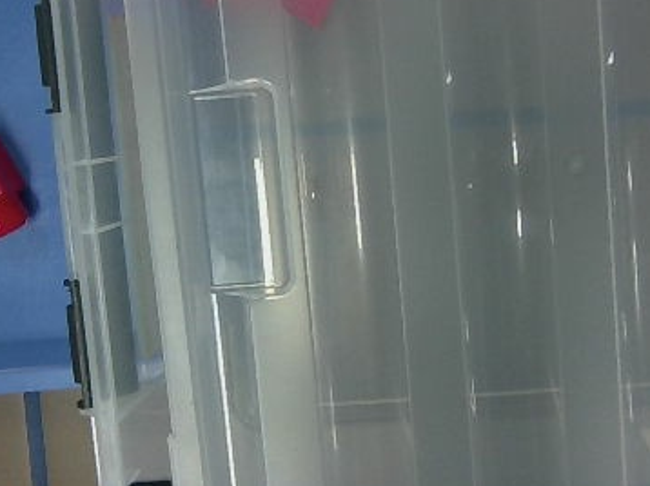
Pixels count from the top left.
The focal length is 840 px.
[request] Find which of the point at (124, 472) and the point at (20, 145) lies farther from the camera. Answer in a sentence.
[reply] Of the point at (124, 472) and the point at (20, 145), the one farther from the camera is the point at (20, 145).
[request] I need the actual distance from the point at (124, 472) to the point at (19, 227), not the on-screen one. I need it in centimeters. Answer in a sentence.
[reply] A straight line from the point at (124, 472) to the point at (19, 227) would be 22.1cm long.
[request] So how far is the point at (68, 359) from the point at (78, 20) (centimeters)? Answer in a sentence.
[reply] Measured point to point, the point at (68, 359) and the point at (78, 20) are 24.8cm apart.
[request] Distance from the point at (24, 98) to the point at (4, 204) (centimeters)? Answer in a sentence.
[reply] Between the point at (4, 204) and the point at (24, 98), the distance is 6.4cm.
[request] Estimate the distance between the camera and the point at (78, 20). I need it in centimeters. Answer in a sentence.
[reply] The estimated depth of the point at (78, 20) from the camera is 31.9cm.
